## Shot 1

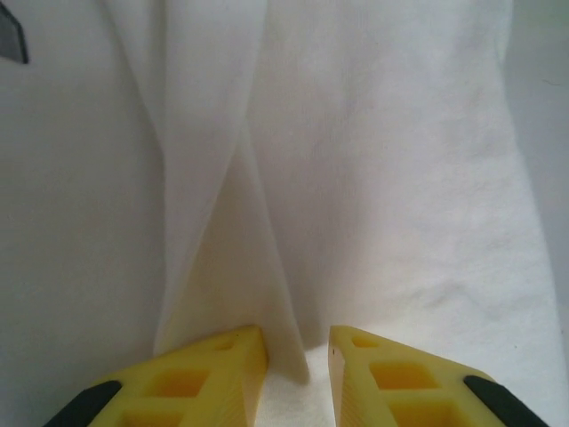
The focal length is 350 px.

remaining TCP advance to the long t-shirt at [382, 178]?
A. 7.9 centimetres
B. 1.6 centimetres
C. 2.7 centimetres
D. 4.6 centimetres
C

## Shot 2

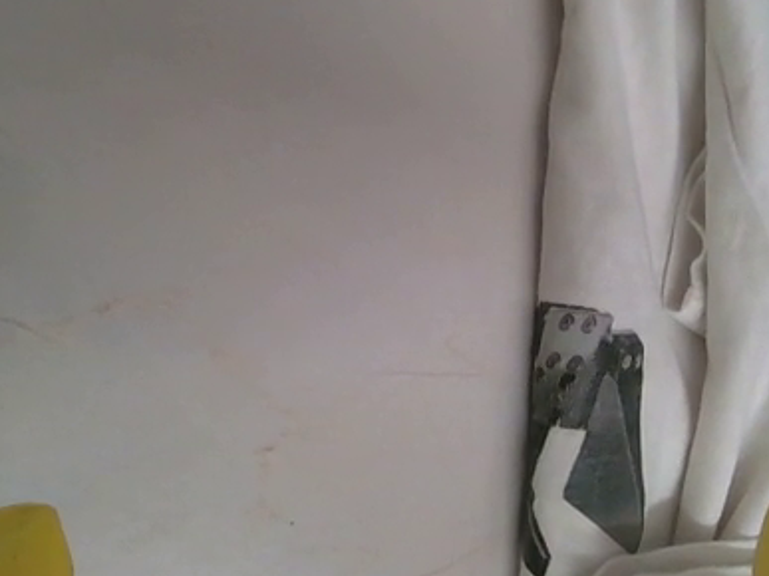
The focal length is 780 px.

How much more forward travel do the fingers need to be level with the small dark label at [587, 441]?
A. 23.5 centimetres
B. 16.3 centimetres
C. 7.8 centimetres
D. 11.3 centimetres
C

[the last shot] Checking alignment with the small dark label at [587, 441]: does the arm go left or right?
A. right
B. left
A

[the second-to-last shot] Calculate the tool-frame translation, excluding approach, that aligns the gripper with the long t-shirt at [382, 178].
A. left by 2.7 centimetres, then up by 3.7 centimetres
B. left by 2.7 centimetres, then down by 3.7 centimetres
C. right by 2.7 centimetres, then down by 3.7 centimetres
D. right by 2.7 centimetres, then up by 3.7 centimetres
D

